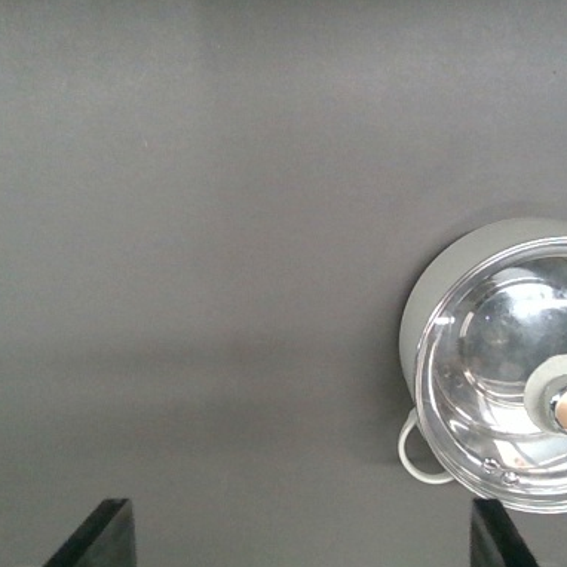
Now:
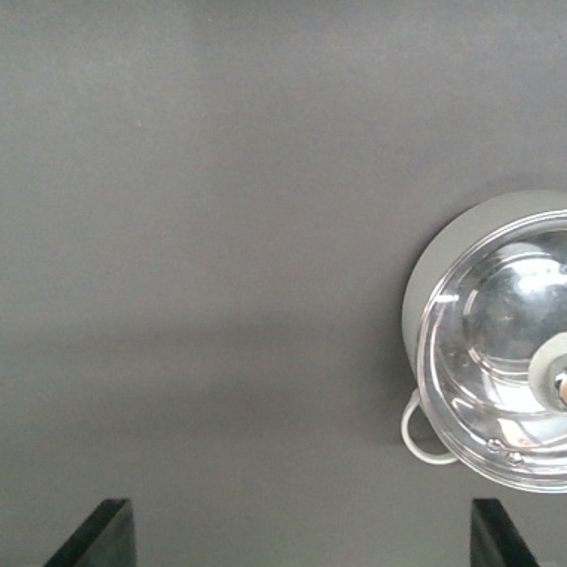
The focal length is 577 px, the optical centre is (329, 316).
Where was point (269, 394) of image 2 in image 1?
[266, 412]
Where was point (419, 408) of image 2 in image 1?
[416, 428]
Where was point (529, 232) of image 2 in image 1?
[524, 257]
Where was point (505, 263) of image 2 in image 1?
[501, 287]
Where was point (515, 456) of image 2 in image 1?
[510, 476]
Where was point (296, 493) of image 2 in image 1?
[290, 512]
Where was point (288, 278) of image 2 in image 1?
[288, 298]
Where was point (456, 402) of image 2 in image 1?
[452, 423]
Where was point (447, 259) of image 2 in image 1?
[445, 282]
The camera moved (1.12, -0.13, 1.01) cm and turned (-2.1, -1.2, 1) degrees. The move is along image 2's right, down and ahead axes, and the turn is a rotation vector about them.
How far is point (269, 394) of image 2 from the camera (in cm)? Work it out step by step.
Same point in image 1: (266, 412)
Lens distortion: small
With the camera's turn undone = (266, 412) rotated by (2.1, 1.2, -1) degrees = (280, 391)
Shift in x = 280 - 269 = 11 px
Pixels from centre = 280 - 329 = -49 px
Depth = (focal length * move right - pixels from centre * move ahead) / shift = (577 * 1.12 - (-49) * 1.01) / 11 = (646.24 - (-49.49)) / 11 = 695.73 / 11 = 63.2 cm
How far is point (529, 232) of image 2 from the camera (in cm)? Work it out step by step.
Same point in image 1: (524, 257)
Lens distortion: small
With the camera's turn undone = (524, 257) rotated by (2.1, 1.2, -1) degrees = (537, 231)
Shift in x = 537 - 529 = 8 px, too small to triangulate
Depth ≈ 45.5 cm
